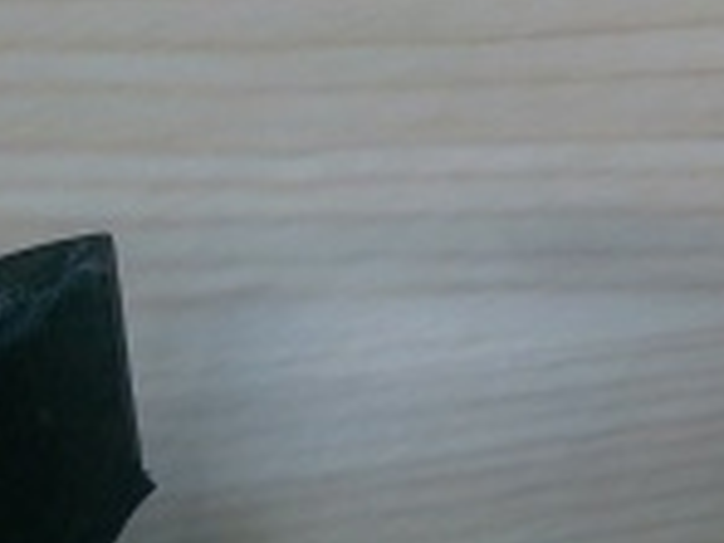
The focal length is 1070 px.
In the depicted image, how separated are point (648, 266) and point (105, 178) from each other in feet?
0.216

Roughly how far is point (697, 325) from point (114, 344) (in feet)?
0.204

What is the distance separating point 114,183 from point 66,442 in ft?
0.182

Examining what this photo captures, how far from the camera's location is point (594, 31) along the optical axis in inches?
5.38

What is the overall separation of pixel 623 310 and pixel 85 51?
77mm

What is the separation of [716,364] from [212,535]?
0.056m

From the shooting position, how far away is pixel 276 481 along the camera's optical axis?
11.4 cm

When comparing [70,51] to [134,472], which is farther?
[70,51]

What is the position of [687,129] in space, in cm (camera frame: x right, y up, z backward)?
(4.1, 1.8, -12.8)

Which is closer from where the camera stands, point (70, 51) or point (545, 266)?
point (545, 266)

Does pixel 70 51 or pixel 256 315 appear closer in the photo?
pixel 256 315

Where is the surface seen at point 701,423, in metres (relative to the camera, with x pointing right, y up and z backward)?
(0.037, -0.016, -0.110)

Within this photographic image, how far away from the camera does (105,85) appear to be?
0.141 metres

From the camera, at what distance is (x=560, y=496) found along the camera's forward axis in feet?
0.357

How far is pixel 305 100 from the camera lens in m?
0.137

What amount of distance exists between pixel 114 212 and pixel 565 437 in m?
0.059

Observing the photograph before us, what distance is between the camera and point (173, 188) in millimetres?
133

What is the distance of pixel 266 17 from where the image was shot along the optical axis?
0.144 metres

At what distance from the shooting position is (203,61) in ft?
0.464

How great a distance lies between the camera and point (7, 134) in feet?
0.458

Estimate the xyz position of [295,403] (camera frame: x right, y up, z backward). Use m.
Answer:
(-0.007, -0.014, -0.118)
